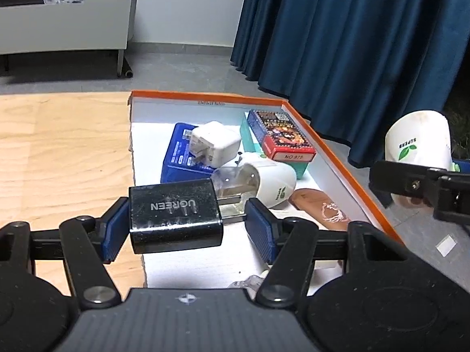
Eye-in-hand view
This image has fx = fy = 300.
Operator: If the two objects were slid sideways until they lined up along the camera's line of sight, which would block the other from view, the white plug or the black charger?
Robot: the black charger
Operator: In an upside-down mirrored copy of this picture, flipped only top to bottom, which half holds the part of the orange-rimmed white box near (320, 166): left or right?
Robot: right
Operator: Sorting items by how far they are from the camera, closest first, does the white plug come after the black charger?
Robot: yes
